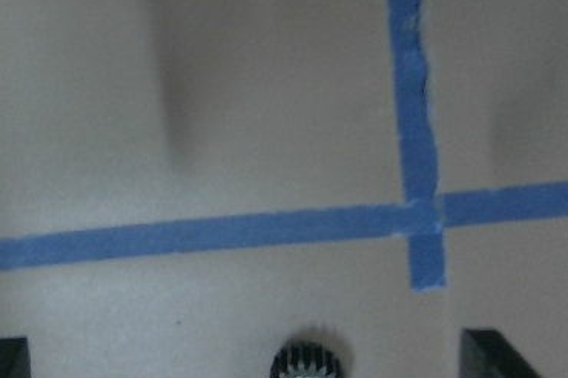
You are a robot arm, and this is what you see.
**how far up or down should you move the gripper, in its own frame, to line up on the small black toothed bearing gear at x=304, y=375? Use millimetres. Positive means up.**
-30

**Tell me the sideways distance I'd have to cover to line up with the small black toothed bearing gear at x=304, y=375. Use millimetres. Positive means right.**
22

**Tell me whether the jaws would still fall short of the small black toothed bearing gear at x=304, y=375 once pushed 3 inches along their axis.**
no

